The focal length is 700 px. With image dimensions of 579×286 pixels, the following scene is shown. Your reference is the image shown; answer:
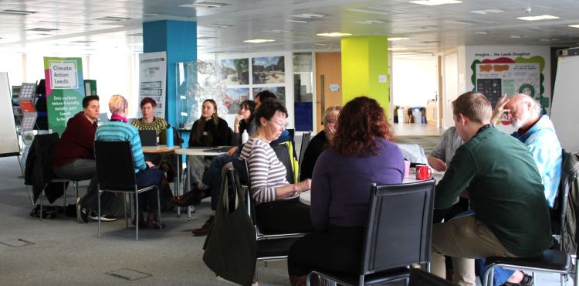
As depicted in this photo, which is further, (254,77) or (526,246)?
(254,77)

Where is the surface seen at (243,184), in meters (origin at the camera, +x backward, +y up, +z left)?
(-5.75, -0.34, 0.38)

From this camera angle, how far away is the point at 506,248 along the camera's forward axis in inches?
133

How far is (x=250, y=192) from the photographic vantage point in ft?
13.9

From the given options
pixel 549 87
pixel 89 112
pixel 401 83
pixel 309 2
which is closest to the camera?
pixel 89 112

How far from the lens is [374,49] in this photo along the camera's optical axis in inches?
687

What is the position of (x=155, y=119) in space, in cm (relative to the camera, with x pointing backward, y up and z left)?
(-853, 29, 163)

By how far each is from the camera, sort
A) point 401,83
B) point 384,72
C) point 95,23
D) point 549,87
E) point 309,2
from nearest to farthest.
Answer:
point 309,2
point 95,23
point 384,72
point 549,87
point 401,83

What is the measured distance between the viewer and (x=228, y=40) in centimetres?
1753

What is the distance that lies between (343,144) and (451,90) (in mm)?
20998

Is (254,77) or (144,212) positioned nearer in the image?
(144,212)

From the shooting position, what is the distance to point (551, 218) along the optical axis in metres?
4.20

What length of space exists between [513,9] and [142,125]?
7.16m

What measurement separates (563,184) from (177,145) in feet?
16.4

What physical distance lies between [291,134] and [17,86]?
348 inches

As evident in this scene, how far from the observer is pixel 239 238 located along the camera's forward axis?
3490mm

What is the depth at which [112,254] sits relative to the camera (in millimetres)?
5938

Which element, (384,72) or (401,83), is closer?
(384,72)

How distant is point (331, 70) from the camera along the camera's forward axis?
2217cm

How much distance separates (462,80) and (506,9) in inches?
378

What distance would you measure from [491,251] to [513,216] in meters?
0.24

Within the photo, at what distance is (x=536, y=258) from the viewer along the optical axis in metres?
3.38

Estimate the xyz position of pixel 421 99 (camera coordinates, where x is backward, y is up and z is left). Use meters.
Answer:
(-31.06, 1.94, -5.85)
